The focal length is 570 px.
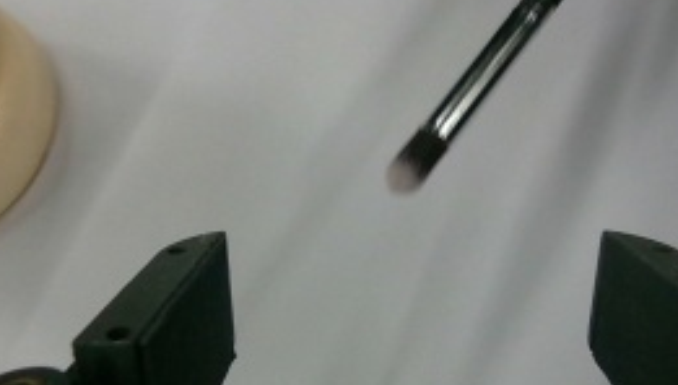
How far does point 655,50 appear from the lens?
19.8cm

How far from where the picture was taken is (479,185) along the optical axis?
0.627 feet

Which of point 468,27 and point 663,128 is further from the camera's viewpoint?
point 468,27

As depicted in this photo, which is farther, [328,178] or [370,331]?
[328,178]

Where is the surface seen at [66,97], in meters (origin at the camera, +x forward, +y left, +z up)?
(0.231, 0.108, 0.037)

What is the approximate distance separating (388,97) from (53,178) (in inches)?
5.10

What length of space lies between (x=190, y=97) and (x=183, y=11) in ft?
0.13

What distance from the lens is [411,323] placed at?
178 mm

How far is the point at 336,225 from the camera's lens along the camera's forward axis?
19.4 centimetres

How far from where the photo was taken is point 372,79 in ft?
0.70

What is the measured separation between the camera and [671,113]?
7.46 inches

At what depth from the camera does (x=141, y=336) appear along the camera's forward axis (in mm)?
68

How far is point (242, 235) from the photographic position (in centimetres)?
19.8

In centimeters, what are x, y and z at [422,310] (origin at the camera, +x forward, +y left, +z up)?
(17.9, -2.7, -3.8)

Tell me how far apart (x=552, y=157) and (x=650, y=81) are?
0.150ft

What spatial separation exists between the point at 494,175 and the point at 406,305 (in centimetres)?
5.4

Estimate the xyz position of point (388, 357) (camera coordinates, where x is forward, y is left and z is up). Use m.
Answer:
(0.175, -0.016, -0.052)

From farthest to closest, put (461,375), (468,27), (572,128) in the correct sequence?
(468,27) > (572,128) > (461,375)

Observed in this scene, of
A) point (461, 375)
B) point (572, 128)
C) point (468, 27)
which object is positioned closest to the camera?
point (461, 375)

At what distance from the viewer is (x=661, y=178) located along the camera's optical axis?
0.18 meters

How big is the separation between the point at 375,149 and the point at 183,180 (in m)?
0.07

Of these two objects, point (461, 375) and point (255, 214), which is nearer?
point (461, 375)

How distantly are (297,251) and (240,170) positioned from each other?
0.125 ft
